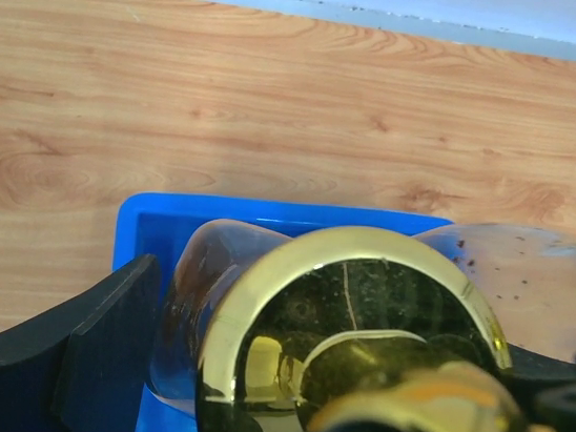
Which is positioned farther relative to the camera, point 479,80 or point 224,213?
point 479,80

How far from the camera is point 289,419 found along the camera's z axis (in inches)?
2.79

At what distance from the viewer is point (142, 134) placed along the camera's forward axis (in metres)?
0.322

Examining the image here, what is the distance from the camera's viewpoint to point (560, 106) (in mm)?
432

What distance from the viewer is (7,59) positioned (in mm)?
307

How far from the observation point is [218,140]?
0.337 m

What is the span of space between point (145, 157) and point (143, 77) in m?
0.063

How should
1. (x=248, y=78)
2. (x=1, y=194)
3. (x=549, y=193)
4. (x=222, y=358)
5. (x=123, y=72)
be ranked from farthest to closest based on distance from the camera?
1. (x=549, y=193)
2. (x=248, y=78)
3. (x=123, y=72)
4. (x=1, y=194)
5. (x=222, y=358)

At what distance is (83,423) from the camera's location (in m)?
0.077

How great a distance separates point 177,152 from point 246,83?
0.079 m

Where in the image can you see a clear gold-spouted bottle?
(349, 319)

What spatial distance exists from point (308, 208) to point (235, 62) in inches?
6.34

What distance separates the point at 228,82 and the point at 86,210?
0.144m

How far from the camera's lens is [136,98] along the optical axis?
1.072ft

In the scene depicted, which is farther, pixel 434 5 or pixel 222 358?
pixel 434 5

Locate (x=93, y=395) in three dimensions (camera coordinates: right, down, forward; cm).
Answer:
(-3.6, 3.3, 8.1)

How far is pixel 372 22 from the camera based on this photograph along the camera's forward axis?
0.405 meters

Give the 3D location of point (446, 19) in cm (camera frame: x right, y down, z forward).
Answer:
(14.7, -18.4, 43.4)
